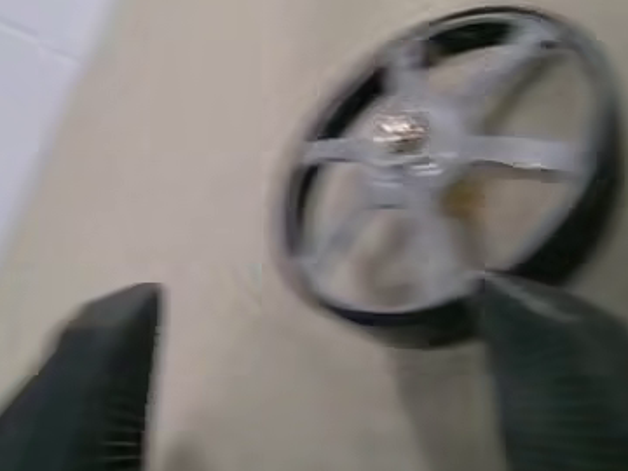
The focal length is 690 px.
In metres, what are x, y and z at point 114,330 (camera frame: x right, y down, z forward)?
(-0.023, 0.011, 0.078)

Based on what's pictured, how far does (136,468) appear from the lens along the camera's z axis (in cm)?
7.7

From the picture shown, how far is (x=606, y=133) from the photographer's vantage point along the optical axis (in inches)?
4.88

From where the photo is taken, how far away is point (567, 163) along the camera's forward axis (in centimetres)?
13.0

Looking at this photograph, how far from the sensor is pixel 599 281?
12.5cm

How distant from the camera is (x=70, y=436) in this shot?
0.062m

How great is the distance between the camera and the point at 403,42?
0.523 ft

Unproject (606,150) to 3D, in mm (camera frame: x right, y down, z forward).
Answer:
(51, -15, 123)

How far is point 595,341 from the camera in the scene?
0.076 m

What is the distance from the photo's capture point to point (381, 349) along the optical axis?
0.539ft

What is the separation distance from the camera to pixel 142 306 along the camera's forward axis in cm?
8.8

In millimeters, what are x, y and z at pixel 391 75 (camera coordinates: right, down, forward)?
(18, -37, 160)
